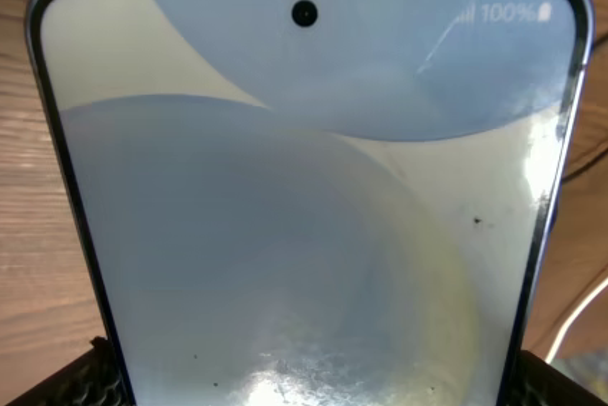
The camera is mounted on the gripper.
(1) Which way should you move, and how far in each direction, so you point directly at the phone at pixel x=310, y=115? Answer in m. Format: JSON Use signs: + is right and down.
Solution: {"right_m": -0.001, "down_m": -0.055}
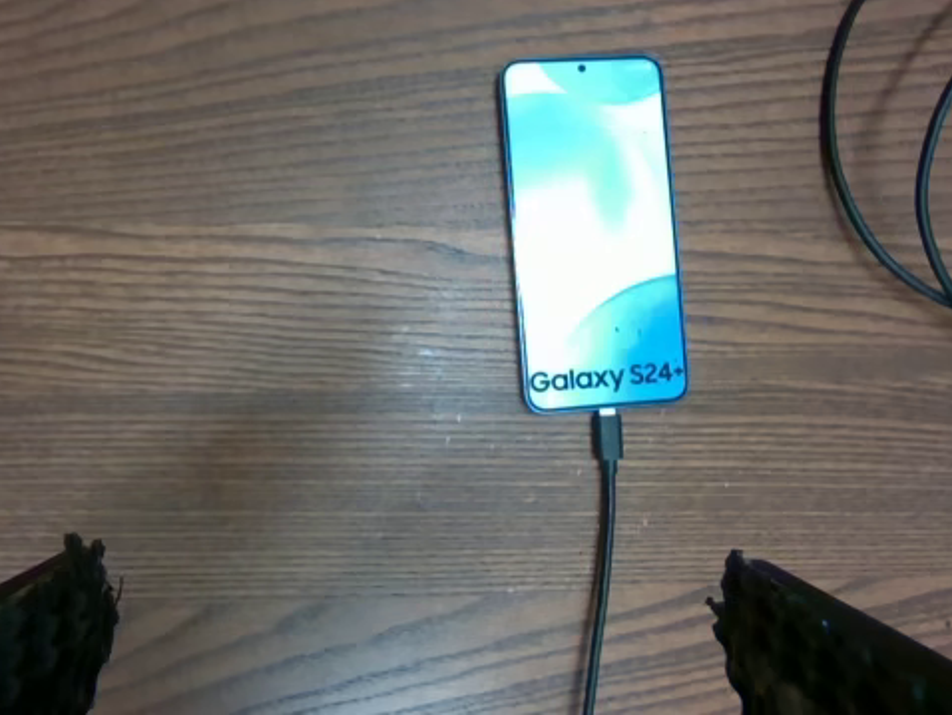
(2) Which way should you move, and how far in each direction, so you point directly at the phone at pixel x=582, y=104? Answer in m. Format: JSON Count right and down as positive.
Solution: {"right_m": 0.073, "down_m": -0.047}
